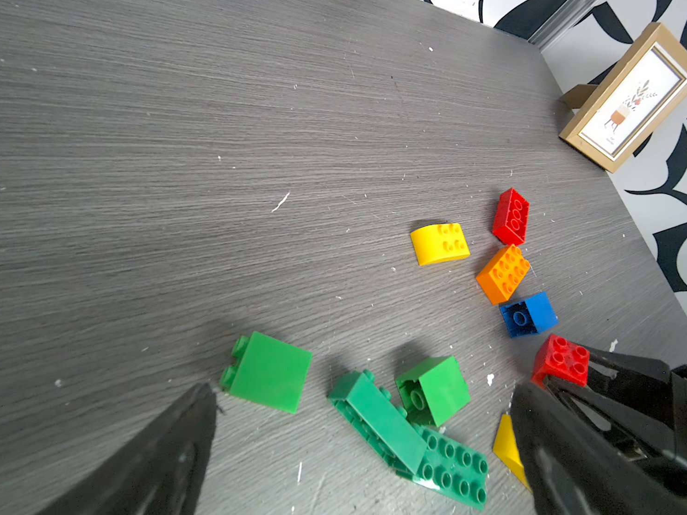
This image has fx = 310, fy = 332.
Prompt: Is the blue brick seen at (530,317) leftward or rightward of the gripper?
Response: right

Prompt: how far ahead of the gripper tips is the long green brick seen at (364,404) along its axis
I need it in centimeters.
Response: 6.4 centimeters

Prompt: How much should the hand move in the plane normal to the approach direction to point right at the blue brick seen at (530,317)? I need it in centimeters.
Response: 17.1 centimeters right, 12.5 centimeters down

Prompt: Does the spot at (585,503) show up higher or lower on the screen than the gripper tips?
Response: lower

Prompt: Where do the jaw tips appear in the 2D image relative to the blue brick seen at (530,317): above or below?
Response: below

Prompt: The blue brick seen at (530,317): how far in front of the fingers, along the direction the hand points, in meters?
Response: 0.174 meters

